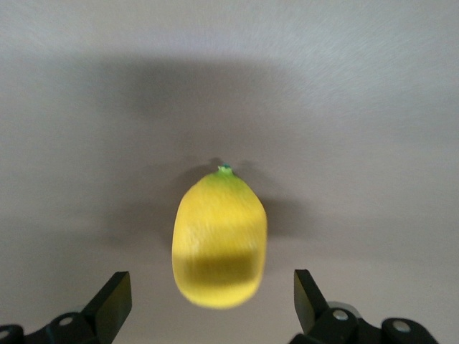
Question: Using the camera on the wrist, should the hand be nudged up or down to point right at the lemon near 219,240?
Answer: up

